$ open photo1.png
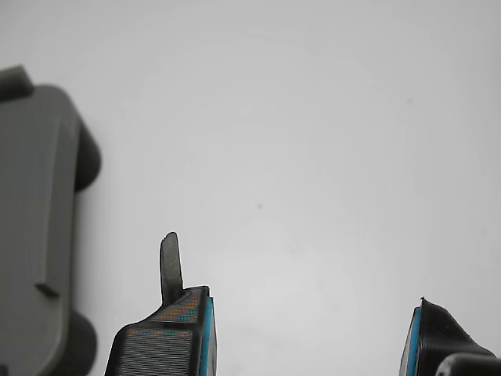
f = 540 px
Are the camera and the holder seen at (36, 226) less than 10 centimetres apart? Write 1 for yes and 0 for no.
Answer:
0
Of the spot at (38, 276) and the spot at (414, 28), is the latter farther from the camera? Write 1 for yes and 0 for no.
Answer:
1
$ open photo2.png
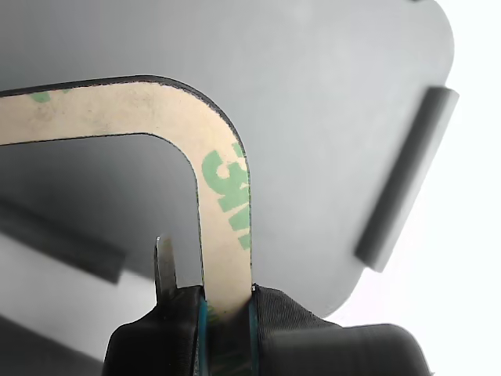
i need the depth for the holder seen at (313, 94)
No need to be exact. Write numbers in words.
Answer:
Twenty-four centimetres
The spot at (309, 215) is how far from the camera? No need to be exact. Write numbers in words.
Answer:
Twenty-five centimetres
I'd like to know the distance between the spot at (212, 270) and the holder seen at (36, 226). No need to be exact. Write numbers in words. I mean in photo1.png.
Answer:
Ten centimetres
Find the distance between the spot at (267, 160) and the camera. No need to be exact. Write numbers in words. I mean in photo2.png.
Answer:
Twenty-four centimetres
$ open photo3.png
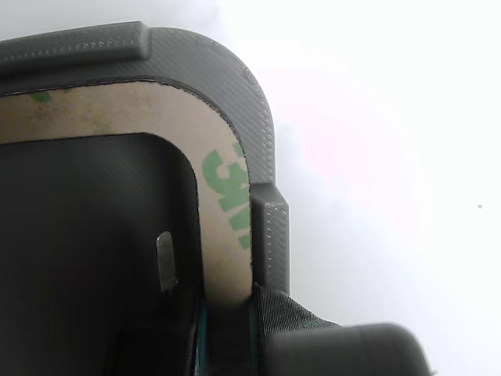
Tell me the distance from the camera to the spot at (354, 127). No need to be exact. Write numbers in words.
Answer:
Twenty centimetres
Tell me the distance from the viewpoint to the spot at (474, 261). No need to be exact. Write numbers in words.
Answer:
Twenty-two centimetres
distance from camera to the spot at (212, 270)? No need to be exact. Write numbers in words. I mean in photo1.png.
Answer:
Thirty centimetres
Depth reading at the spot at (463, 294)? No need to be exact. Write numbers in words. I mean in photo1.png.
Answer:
Twenty-eight centimetres
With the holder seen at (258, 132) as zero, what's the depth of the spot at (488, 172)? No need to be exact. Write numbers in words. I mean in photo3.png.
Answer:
Seven centimetres
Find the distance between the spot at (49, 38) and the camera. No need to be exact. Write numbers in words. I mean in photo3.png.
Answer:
Twelve centimetres
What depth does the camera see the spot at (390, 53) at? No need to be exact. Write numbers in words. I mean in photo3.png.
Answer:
Twenty centimetres
